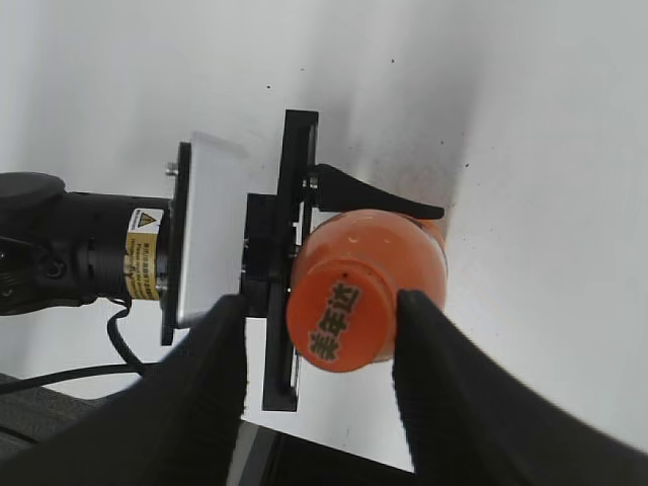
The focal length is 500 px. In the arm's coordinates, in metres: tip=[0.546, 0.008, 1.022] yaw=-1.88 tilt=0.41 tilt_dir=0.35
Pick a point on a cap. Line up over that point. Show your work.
Cap: at (338, 319)
Where the gripper would land: (334, 313)
Error right in the picture ≈ 0.002 m
Error up in the picture ≈ -0.002 m
Picture right, in the arm's axes = (cos(yaw), sin(yaw)) = (cos(-1.88), sin(-1.88)) = (-0.304, -0.953)
Picture up, in the arm's axes = (-sin(yaw), cos(yaw)) = (0.953, -0.304)
Move = error right · picture right + error up · picture up = 0.002 · (-0.304, -0.953) + (-0.002) · (0.953, -0.304) = (-0.003, -0.001) m
Target = tip + move = (0.546, 0.008) + (-0.003, -0.001) = (0.543, 0.007) m
Length of the move = √((-0.003)² + (-0.001)²) = 0.003 m
Lined up to begin with (within 0.02 m)? 0.003 < 0.02, so yes
